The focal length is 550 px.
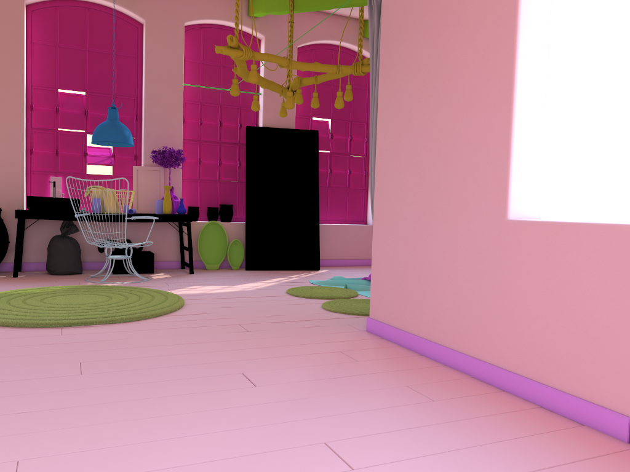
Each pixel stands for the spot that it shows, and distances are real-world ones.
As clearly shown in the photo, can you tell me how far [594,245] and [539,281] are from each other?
37cm

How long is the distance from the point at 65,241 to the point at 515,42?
5.96 metres

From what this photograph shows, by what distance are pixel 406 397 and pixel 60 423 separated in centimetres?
162

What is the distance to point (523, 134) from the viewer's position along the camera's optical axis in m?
2.97

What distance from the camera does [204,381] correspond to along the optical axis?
9.66 feet

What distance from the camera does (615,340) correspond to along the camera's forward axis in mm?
2372

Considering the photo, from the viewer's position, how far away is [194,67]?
27.0 ft

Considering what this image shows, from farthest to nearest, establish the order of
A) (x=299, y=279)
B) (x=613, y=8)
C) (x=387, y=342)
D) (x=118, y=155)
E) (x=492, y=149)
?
(x=118, y=155) > (x=299, y=279) > (x=387, y=342) > (x=613, y=8) > (x=492, y=149)

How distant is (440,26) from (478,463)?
264 cm

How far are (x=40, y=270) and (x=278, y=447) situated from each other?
20.6ft

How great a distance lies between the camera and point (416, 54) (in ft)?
12.2

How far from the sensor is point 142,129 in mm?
7893

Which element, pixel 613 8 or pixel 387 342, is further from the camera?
pixel 387 342

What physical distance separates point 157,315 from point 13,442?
2478 millimetres

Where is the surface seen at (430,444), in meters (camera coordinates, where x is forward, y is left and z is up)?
(2.24, -0.47, -0.83)

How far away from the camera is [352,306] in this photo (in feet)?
17.1

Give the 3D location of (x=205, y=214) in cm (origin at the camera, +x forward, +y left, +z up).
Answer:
(845, 169, 43)

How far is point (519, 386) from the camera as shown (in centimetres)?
285

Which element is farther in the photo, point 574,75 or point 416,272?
point 416,272

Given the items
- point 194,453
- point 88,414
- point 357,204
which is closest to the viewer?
point 194,453

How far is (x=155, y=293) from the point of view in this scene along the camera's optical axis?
17.9ft

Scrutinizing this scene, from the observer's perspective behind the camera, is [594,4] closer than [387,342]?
Yes

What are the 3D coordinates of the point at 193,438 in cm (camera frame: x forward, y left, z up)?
(222, 49, -80)
